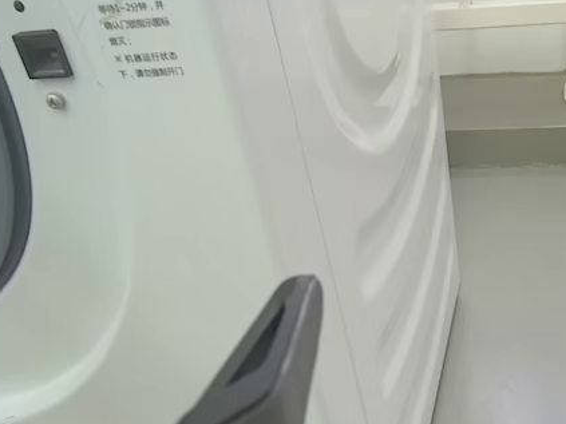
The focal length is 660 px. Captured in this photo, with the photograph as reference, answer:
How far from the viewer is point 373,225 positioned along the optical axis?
1.564 ft

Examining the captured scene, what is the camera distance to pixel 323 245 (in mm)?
380

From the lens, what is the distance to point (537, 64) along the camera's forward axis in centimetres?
126.1

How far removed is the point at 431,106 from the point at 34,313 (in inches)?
17.02

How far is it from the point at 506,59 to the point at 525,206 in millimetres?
406

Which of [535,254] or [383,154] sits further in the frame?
[535,254]

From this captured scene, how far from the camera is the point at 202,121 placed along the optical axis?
302 millimetres

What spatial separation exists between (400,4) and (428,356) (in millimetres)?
349

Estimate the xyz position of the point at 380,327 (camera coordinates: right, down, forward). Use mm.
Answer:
(72, 87, 494)

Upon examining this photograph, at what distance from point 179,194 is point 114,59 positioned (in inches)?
2.59

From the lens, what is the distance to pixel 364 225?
45.7 centimetres

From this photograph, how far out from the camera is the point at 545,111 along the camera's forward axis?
113.4 centimetres

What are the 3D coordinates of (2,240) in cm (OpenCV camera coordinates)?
(-15.5, 1.7, 41.1)

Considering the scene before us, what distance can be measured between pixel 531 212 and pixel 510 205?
41 millimetres

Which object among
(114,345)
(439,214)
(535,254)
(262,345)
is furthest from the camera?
(535,254)

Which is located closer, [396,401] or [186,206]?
[186,206]

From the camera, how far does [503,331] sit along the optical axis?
0.778m

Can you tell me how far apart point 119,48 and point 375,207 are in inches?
9.40

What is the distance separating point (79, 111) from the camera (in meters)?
0.345

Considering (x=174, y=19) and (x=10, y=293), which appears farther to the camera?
(x=10, y=293)

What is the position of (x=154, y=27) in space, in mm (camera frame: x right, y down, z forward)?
(-50, -74, 285)

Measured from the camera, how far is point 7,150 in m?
0.374

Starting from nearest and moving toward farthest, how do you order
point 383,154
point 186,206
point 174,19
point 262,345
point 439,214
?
point 262,345
point 174,19
point 186,206
point 383,154
point 439,214
